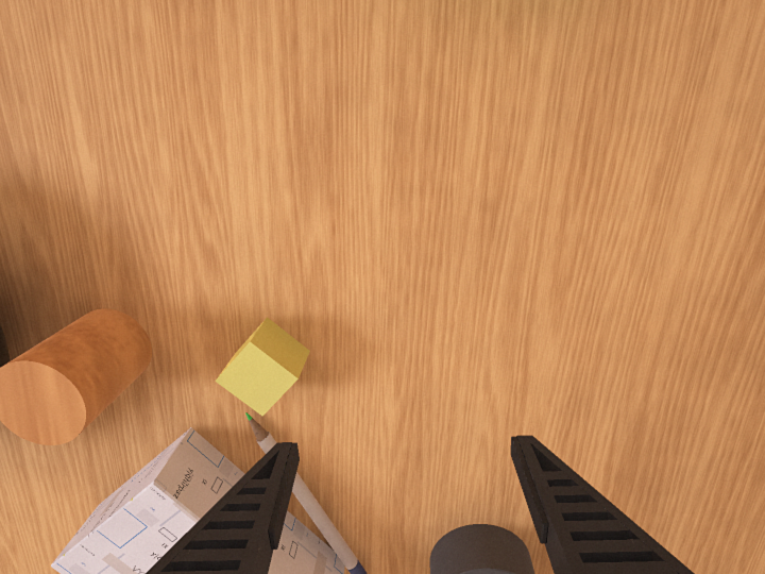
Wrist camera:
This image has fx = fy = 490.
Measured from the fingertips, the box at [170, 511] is 0.127 m away.
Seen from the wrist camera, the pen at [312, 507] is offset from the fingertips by 0.042 m to the left.
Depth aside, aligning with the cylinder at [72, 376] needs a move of 0.120 m to the left and 0.001 m up.
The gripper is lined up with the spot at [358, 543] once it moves 0.020 m to the left and 0.127 m down.
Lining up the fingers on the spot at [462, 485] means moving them 0.033 m to the right and 0.085 m down.
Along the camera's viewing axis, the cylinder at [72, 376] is 0.178 m out.
